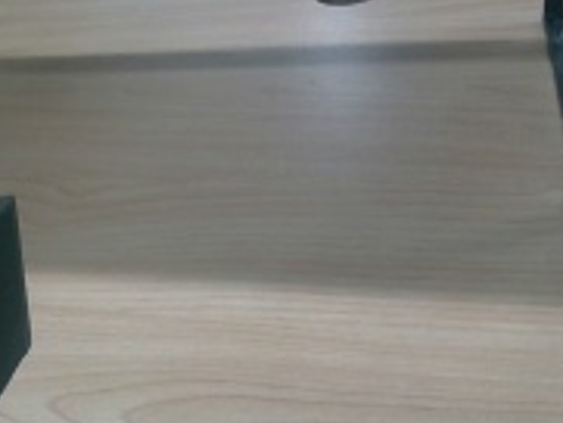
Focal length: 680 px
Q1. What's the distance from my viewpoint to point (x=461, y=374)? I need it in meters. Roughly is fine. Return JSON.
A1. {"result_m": 0.21}

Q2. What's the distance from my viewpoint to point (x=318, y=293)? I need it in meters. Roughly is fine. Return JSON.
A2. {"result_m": 0.25}

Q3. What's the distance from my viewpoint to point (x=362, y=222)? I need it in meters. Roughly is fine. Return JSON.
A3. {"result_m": 0.28}

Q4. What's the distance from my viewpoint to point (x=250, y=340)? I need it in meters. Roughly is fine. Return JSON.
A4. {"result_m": 0.23}

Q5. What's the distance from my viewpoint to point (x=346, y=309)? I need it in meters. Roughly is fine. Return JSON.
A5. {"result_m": 0.24}

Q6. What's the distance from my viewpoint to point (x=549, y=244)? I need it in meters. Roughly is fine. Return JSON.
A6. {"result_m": 0.25}

